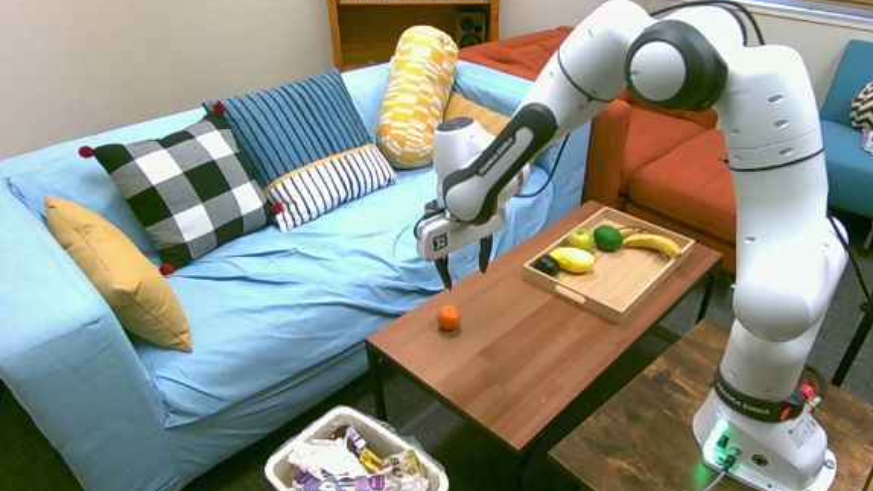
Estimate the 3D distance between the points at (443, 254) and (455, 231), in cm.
5.1
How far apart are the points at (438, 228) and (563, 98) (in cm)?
37.8
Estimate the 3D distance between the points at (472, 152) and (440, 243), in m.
0.195
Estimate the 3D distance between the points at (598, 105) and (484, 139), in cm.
24.1
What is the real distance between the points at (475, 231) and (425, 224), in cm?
11.6
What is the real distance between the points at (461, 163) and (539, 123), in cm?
22.9
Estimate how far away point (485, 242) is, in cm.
124.0
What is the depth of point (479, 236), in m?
1.210
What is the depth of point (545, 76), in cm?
87.3
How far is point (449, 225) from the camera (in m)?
1.147
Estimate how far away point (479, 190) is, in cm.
96.0
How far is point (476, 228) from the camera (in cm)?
119.5
